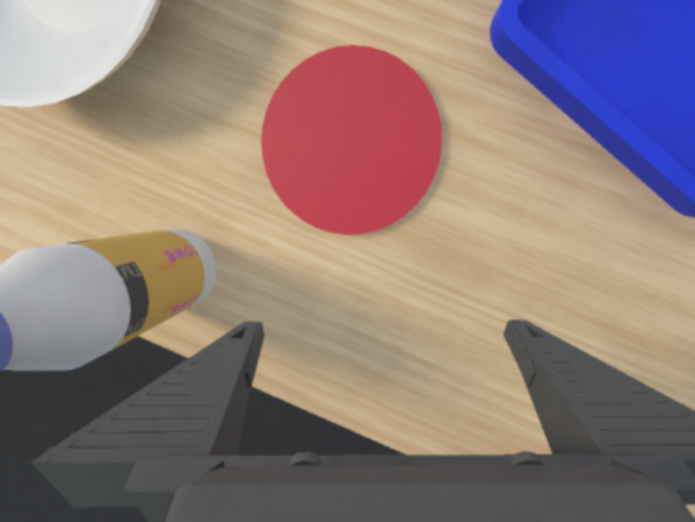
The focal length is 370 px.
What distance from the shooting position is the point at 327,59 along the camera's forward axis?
20.6cm

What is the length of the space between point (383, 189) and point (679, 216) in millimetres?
160

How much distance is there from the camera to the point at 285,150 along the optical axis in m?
0.217

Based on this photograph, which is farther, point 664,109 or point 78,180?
point 78,180

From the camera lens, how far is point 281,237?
23.1cm

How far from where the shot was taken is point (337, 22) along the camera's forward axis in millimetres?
206

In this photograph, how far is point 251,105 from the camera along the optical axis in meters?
0.219

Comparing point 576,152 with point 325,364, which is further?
point 325,364

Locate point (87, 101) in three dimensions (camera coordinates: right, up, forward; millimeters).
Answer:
(-163, 100, 232)

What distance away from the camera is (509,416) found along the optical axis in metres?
0.231

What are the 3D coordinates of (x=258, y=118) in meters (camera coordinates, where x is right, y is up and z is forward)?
(-0.053, 0.084, 0.220)

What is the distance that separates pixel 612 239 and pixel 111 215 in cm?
30.5

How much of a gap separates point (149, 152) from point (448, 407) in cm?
24.8

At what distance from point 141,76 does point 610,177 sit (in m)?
0.277

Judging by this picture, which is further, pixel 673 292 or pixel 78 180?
pixel 78 180

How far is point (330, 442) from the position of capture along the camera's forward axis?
2.420 ft

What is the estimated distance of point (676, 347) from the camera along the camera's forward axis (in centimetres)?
21.2
